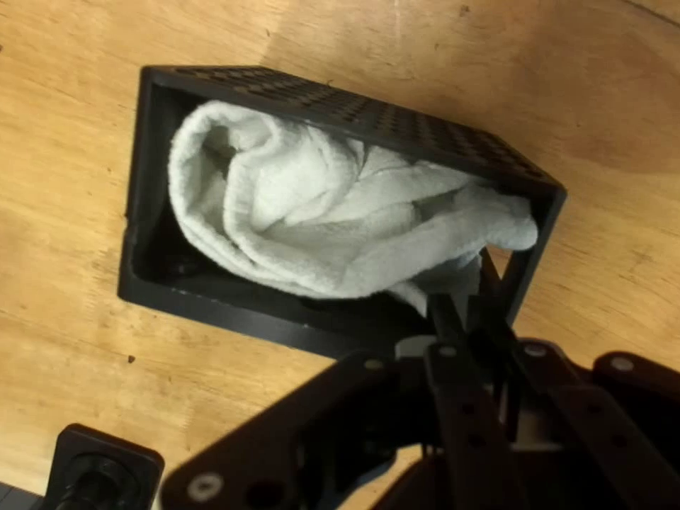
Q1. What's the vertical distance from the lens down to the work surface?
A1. It's 29.1 centimetres up.

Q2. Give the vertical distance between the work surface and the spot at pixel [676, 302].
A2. It's 0.0 centimetres up.

